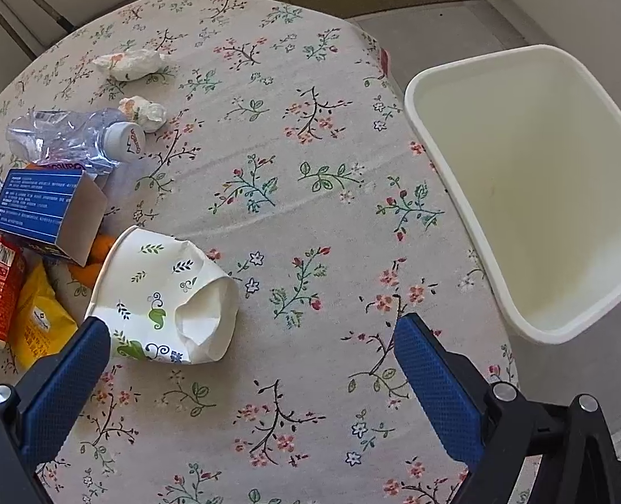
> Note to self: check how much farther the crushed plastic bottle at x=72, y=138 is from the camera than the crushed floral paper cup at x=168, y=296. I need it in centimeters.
3.0 cm
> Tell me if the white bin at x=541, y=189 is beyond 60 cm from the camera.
No
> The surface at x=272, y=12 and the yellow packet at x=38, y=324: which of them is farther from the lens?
The surface at x=272, y=12
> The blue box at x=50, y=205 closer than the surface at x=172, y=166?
Yes
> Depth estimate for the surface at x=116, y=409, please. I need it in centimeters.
19.6 cm
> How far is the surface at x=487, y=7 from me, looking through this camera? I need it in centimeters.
60.8 cm
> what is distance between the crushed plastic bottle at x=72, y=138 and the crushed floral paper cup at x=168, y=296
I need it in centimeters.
16.2 cm
